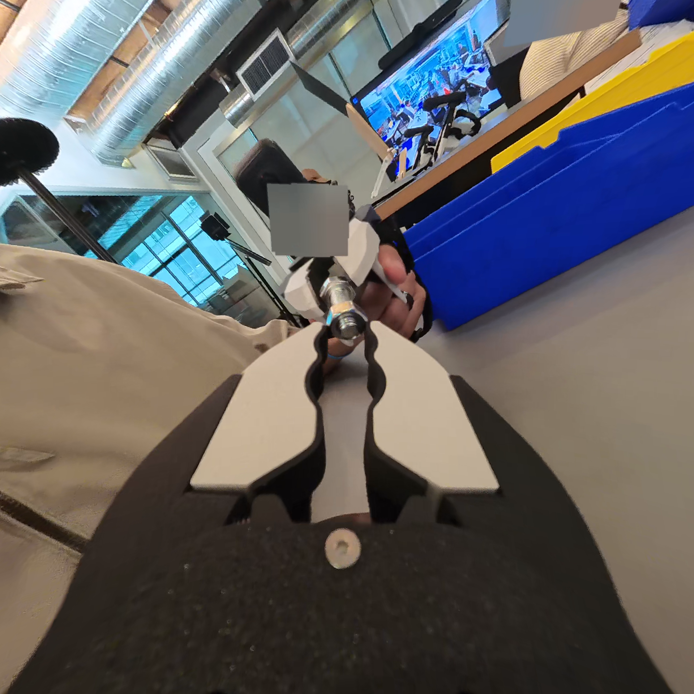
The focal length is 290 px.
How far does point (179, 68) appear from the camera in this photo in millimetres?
2654

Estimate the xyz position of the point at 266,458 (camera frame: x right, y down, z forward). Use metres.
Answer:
(-0.019, 0.026, 0.068)

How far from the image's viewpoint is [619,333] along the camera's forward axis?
8.60 inches

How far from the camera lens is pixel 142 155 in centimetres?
361.3

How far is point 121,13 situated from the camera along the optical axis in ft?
6.669

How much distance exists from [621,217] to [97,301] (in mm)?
526

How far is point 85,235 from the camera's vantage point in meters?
1.361

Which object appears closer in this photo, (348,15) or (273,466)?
(273,466)

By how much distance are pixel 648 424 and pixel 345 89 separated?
5.263m

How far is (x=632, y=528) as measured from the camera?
133 millimetres

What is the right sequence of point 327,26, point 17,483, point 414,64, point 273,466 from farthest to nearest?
point 327,26 > point 414,64 > point 17,483 > point 273,466

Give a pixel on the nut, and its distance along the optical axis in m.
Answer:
(339,311), 0.128 m

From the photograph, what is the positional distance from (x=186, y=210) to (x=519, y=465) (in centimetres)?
550.7

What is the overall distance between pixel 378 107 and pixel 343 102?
275.1cm

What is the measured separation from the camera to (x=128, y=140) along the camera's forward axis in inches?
119.29

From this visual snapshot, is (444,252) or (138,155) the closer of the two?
(444,252)

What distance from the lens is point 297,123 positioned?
4.093 meters

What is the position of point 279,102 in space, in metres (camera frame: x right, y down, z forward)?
(-0.920, -3.357, 3.997)
